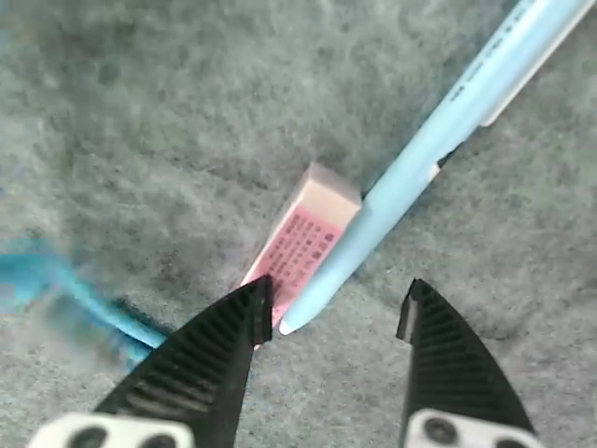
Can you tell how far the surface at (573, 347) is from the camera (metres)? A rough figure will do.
Roughly 0.15 metres from the viewpoint.

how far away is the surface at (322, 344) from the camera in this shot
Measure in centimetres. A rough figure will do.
That's 15 centimetres.

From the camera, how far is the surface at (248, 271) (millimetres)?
That's 122 millimetres.

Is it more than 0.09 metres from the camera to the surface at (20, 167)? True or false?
True.

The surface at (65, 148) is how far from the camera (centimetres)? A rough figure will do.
Somewhere near 12 centimetres.

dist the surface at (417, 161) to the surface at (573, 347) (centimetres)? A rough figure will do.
Roughly 9 centimetres in a straight line.

